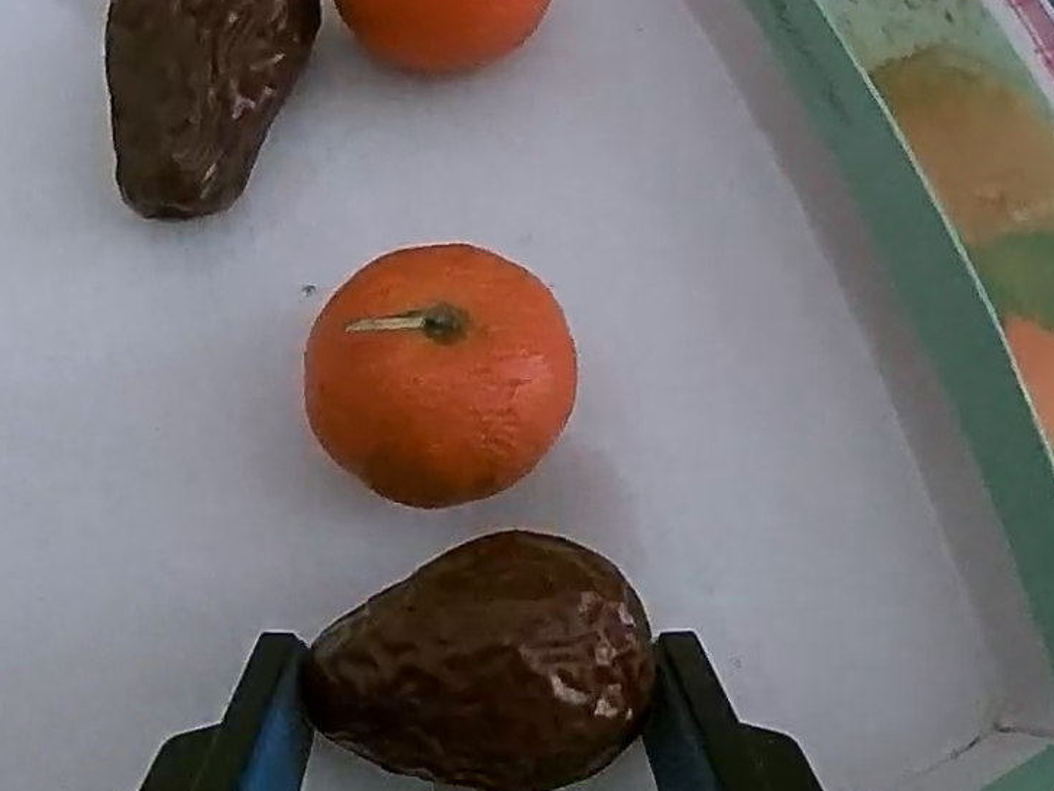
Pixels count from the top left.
(1) In this image, is the orange fruit seen at (443, 352) narrower than 2 cm?
Solution: No
(2) Guess how far the white tray is from the lens. Answer in centimeters.
Solution: Approx. 13.6 cm
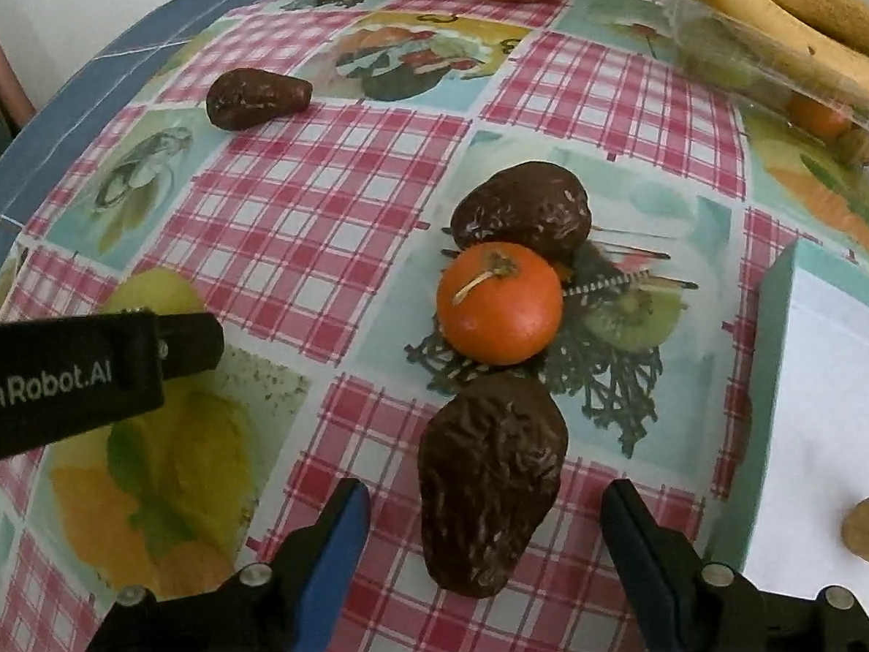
(3) In this image, is the wrinkled dark brown avocado seen at (493, 445) narrower than 7.3 cm?
Solution: Yes
(4) Guess how far the wrinkled dark brown avocado seen at (493, 445) is from the lens. Answer in centimeters.
Solution: Approx. 9.9 cm
